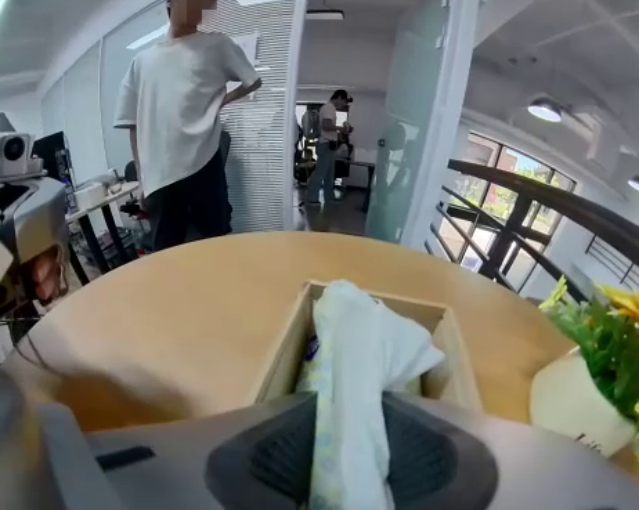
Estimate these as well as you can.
camera depth of pixel 192,245 = 37.8 centimeters
larger camera distance pixel 322,216 or pixel 231,272 = pixel 322,216
camera-to-pixel 172,297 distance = 25.3 centimeters
pixel 520,270 range from camera = 375.9 centimeters
